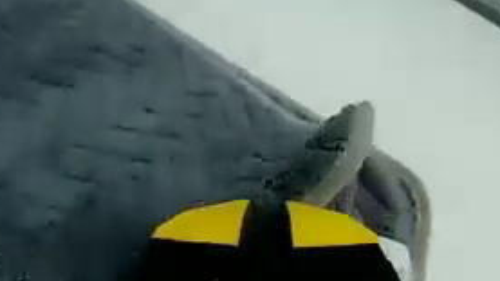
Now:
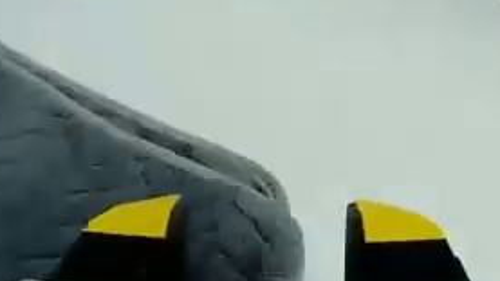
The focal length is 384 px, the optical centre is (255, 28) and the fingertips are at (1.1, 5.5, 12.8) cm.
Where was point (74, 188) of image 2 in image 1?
[256, 152]
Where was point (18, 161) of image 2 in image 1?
[195, 117]
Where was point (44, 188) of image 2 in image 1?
[225, 145]
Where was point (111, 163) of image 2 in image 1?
[287, 139]
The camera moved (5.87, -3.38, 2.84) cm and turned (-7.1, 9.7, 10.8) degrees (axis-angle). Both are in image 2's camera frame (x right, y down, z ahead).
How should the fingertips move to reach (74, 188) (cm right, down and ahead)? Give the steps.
In image 1: (256, 152)
Lens distortion: too large to triangulate
Depth ~ 14.7 cm
Right of the camera ~ -8.1 cm
Down from the camera ~ 7.2 cm
From the fingertips = (right, down, depth) - fingertips = (-8.1, 7.2, 14.7) - (1.1, 5.5, 12.8) = (-9.2, 1.7, 1.9) cm
Would closing now pinch that exact spot? no
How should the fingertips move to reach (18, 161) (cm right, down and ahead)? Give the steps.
In image 1: (195, 117)
Lens distortion: too large to triangulate
Depth ~ 14.7 cm
Right of the camera ~ -11.1 cm
Down from the camera ~ 6.2 cm
From the fingertips = (right, down, depth) - fingertips = (-11.1, 6.2, 14.7) - (1.1, 5.5, 12.8) = (-12.2, 0.7, 1.9) cm
Would closing now pinch that exact spot? no
